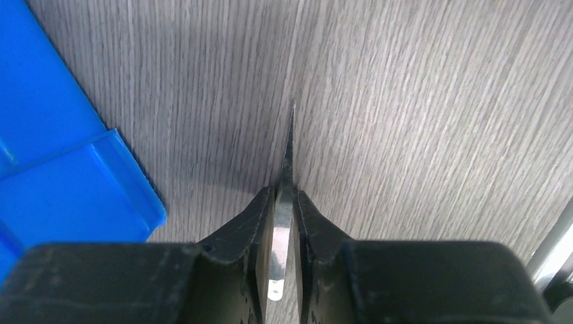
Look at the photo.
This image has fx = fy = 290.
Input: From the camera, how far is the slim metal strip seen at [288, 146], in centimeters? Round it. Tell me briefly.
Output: The slim metal strip seen at [288, 146] sits 14 centimeters from the camera.
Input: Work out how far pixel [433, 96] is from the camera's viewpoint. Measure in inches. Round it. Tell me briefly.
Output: Along the camera's viewing axis, pixel [433, 96] is 5 inches out.
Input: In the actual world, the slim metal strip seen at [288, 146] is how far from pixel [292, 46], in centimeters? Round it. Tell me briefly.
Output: Going straight from the slim metal strip seen at [288, 146] to pixel [292, 46] covers 5 centimeters.
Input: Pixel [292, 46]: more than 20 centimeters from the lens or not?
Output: No.
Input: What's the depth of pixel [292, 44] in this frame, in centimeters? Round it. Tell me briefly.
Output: Pixel [292, 44] appears at a camera distance of 12 centimeters.
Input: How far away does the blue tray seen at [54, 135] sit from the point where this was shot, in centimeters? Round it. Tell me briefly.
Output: In camera coordinates, the blue tray seen at [54, 135] has a depth of 11 centimeters.
